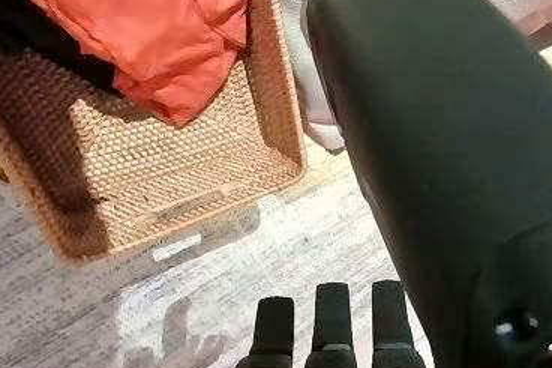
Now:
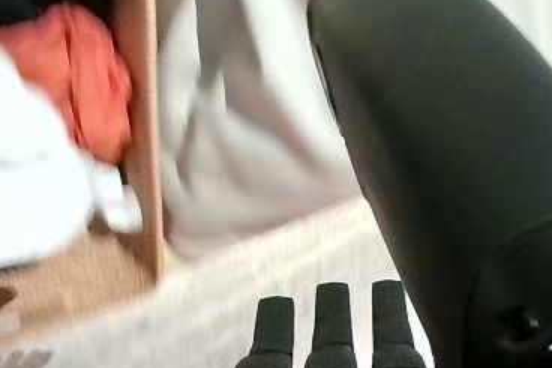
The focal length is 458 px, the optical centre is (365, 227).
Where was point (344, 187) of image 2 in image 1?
[499, 12]
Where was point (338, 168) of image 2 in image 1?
out of view
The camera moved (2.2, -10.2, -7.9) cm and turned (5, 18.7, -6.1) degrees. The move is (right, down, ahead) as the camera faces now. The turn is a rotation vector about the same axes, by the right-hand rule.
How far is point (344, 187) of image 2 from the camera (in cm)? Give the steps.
Match in image 1: (499, 12)
Lens distortion: small
With the camera's turn undone = (499, 12) rotated by (-5, -18.7, 6.1) degrees = (362, 74)
Shift in y = 74 − 187 = -113 px
Pixels from centre = 74 − 227 = -153 px
Depth = (focal length × move down − pixels from centre × move ahead) / shift = (458 × (-10.2) − (-153) × (-7.9)) / (-113) = (-4671.6 − 1208.7) / (-113) = -5880.3 / (-113) = 52.0 cm
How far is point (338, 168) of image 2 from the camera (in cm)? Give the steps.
Match in image 1: out of view, so can't triangulate
Depth by eye ≈ 49.2 cm
